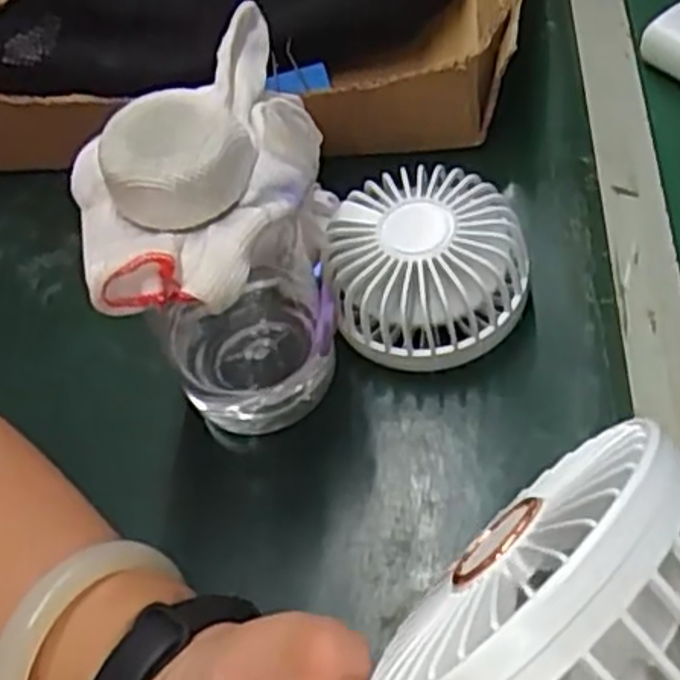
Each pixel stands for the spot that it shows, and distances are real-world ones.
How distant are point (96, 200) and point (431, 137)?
20.2 centimetres

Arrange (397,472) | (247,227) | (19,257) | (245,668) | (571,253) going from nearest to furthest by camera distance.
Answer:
(245,668), (247,227), (397,472), (571,253), (19,257)

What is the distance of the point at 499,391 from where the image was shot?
380 mm

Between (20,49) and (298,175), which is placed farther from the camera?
(20,49)

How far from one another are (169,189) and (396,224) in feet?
0.432

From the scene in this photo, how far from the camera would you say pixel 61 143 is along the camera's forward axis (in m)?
0.442

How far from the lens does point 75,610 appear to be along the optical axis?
289 millimetres

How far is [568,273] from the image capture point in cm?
40.1

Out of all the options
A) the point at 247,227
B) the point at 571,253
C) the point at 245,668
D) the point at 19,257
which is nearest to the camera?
the point at 245,668

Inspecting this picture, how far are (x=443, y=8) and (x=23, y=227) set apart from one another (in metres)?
0.245

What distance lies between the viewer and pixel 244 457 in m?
0.382

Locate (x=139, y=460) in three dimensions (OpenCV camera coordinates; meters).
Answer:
(-0.081, 0.048, 0.384)

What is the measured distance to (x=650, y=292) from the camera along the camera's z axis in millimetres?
399

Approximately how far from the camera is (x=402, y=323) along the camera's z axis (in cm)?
36.6

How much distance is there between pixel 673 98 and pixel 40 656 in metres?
0.400

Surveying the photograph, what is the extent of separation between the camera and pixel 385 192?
0.388m

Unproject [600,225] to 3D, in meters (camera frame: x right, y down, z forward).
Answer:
(0.122, -0.054, 0.409)

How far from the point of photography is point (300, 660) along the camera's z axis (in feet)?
0.736

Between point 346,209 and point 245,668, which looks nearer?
point 245,668

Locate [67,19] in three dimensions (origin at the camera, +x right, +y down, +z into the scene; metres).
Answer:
(-0.137, -0.164, 0.462)

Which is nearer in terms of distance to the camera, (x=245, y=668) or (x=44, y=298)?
(x=245, y=668)

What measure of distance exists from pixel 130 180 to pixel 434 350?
0.492 feet

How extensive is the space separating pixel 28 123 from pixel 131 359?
0.125 m
